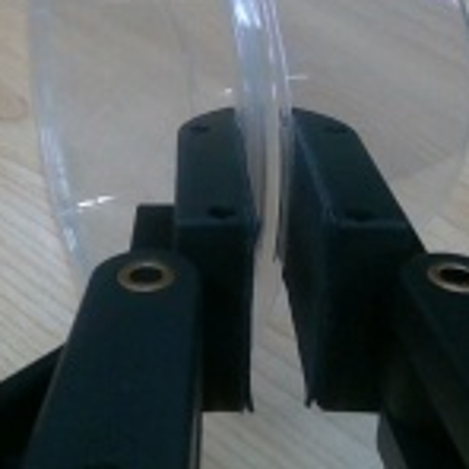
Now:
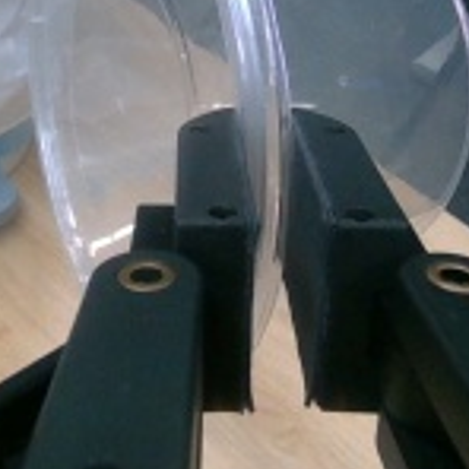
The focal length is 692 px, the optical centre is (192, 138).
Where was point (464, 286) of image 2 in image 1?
on the gripper
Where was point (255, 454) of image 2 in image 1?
hidden
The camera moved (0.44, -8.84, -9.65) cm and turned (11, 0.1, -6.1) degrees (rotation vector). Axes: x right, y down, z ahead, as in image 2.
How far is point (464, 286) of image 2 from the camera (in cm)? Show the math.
Same point in image 1: it moves with the camera, so can't triangulate
Depth by eye ≈ 7.0 cm
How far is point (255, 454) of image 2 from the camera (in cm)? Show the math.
Same point in image 1: hidden, so can't triangulate
Depth by eye ≈ 30.8 cm
